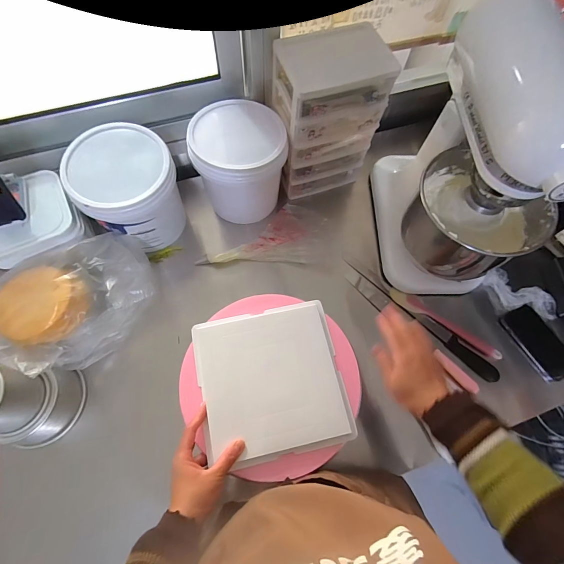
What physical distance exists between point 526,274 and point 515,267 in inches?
1.34

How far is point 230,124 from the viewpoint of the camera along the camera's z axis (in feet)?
2.09

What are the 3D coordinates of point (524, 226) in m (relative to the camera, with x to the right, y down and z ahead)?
(0.458, -0.104, 0.601)

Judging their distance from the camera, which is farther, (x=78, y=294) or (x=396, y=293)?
(x=396, y=293)

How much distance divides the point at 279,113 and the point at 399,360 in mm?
556

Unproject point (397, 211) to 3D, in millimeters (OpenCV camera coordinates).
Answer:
(269, -165, 744)

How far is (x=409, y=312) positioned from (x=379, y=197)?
0.29m

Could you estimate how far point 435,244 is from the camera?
63.4cm

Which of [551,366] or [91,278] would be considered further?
[551,366]

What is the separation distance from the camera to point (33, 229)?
598 mm

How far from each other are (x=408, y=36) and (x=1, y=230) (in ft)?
3.09

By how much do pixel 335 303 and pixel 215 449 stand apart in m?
0.51

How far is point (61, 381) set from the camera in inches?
22.92

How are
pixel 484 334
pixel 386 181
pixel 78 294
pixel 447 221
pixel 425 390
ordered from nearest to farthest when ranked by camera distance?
pixel 425 390 → pixel 78 294 → pixel 447 221 → pixel 386 181 → pixel 484 334

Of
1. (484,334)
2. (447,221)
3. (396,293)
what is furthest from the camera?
(484,334)

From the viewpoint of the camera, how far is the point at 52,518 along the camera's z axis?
1.989 feet

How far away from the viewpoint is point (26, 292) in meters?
0.55

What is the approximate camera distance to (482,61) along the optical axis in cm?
48.4

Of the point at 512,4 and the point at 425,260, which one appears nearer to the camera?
the point at 512,4

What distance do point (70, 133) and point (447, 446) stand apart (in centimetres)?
88.7

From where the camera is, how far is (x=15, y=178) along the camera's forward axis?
61.6cm

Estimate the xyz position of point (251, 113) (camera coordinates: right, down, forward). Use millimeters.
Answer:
(-62, -340, 644)

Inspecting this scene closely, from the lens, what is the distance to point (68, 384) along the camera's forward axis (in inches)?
23.45
